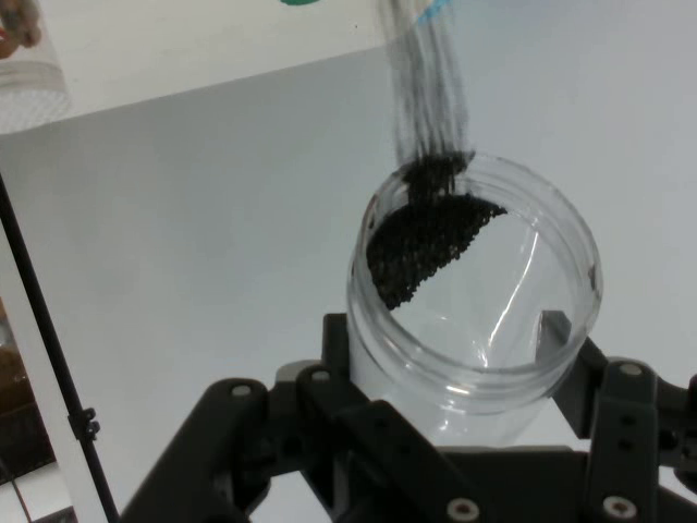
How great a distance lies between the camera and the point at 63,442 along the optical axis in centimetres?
109.2

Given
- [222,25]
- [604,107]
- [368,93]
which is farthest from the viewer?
[368,93]

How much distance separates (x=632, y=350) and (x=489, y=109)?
40.6 cm

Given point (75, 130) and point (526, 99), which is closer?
point (526, 99)

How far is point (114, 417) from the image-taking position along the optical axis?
3.658 ft

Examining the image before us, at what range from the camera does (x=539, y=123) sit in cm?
92.2

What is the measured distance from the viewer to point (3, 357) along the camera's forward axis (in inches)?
76.56

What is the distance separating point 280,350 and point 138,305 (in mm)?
243

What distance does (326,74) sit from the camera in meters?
1.04

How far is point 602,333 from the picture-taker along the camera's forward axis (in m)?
0.97

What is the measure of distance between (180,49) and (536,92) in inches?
19.30

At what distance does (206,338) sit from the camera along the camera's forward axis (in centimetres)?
109.7

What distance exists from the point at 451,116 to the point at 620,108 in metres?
0.23

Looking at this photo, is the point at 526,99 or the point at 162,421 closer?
the point at 526,99

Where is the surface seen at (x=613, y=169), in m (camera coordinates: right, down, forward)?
(0.354, -0.123, 0.891)

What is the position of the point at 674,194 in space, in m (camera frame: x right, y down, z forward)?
(0.426, -0.087, 0.873)

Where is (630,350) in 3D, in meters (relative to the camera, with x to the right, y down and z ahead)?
(0.407, 0.131, 0.965)

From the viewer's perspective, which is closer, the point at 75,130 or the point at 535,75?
the point at 535,75

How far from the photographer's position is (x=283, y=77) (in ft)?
3.43

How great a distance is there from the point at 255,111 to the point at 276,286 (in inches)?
11.16

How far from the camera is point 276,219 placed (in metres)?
1.07

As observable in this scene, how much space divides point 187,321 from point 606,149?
69.1cm

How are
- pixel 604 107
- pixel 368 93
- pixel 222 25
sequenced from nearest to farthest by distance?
pixel 222 25 → pixel 604 107 → pixel 368 93
